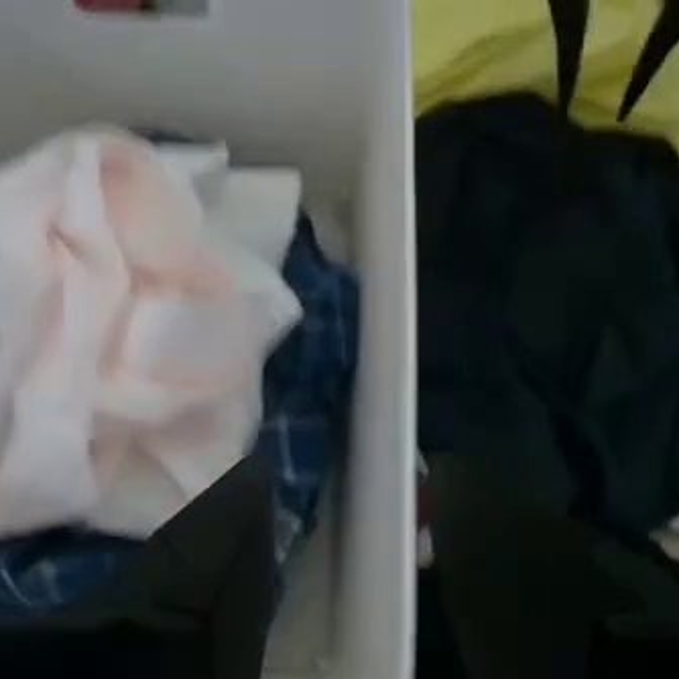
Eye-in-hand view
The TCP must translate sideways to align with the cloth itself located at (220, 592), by 1.7 cm left.
